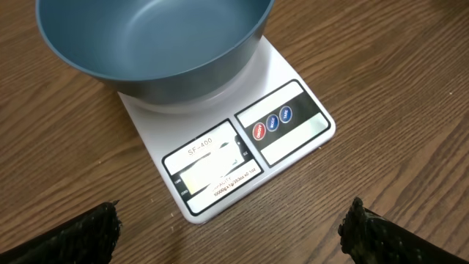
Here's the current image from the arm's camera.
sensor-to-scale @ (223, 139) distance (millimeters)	204
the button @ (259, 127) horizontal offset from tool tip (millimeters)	right: 22
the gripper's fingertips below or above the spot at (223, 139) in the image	below
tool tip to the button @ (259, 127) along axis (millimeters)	117
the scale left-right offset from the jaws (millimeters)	left: 9
